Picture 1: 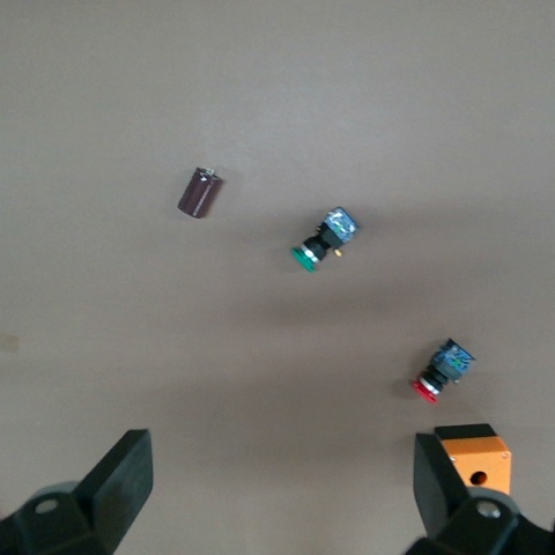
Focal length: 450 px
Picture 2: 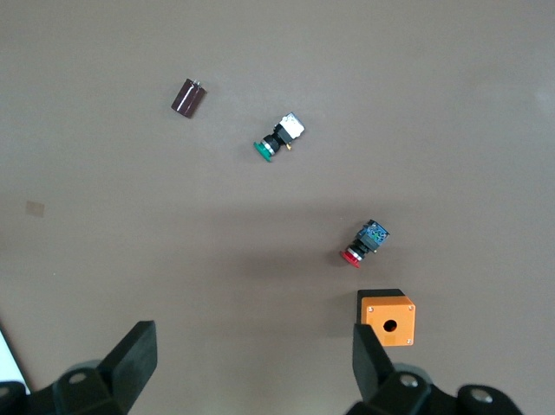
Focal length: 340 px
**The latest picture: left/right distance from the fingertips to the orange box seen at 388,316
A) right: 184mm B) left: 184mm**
A

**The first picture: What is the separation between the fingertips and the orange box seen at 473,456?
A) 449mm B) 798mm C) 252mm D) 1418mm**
A

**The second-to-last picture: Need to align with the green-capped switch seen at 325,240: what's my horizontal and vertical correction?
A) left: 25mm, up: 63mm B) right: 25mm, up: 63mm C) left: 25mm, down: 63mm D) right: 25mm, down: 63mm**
B

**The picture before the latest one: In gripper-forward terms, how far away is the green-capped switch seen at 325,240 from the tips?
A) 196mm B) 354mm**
B

